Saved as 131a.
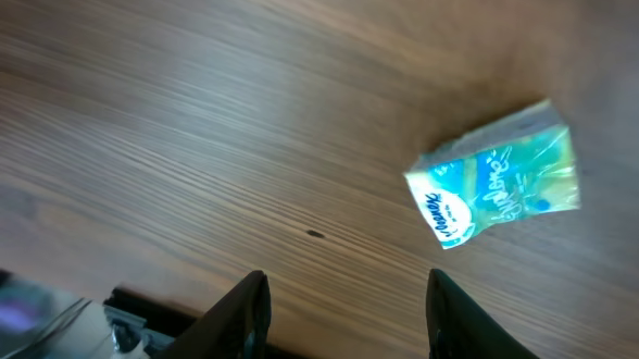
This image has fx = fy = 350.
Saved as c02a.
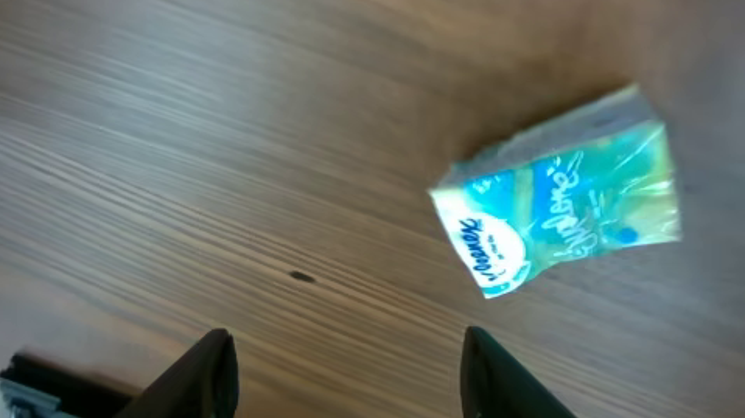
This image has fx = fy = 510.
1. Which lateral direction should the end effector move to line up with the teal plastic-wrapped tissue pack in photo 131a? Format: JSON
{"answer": "right"}
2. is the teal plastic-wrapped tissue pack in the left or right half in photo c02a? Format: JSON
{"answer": "right"}
